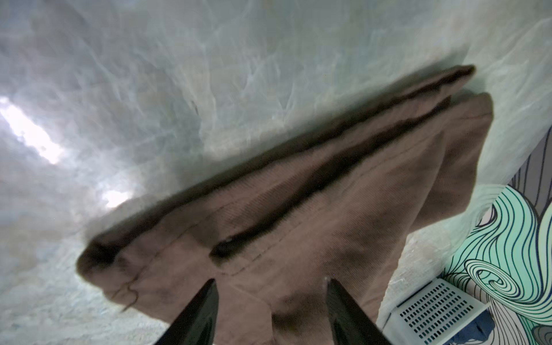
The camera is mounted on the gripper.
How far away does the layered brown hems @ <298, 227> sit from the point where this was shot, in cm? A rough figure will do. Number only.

12

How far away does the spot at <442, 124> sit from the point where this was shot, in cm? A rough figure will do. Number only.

13

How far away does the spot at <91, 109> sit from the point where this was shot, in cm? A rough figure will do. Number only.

6

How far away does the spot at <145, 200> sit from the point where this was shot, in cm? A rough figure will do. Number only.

8

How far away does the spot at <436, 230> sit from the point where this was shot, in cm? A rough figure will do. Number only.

31

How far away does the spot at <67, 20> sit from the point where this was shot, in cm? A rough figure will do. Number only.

5

